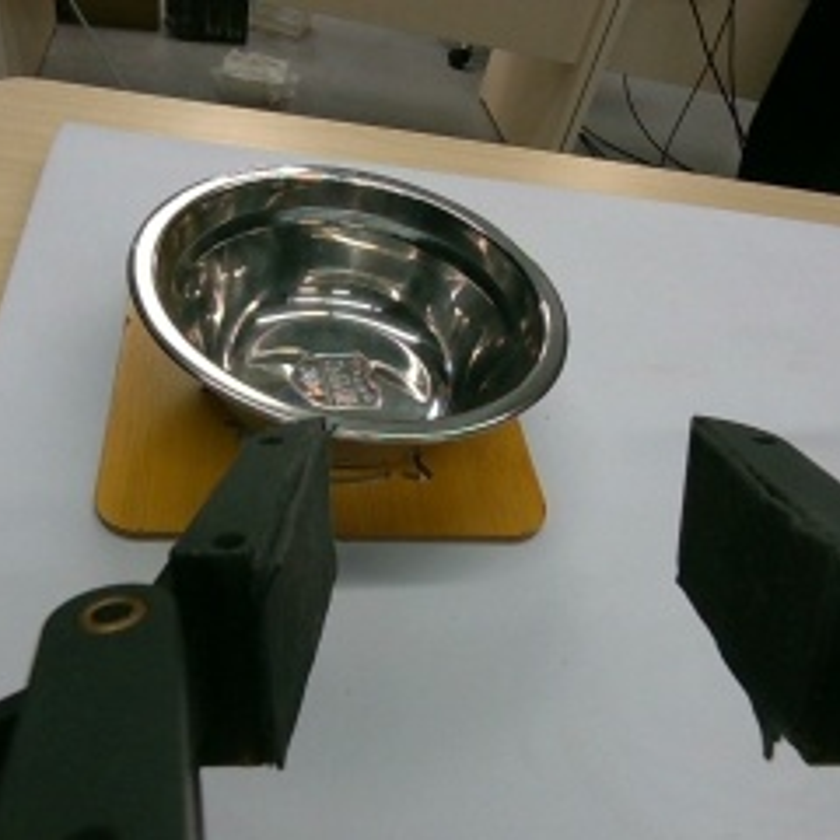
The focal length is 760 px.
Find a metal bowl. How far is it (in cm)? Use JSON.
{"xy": [348, 306], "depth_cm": 28.9}
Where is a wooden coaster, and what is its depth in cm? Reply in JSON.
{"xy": [449, 491], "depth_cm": 25.1}
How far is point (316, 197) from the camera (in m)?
0.281
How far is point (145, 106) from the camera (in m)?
0.426
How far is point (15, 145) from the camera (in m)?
0.368
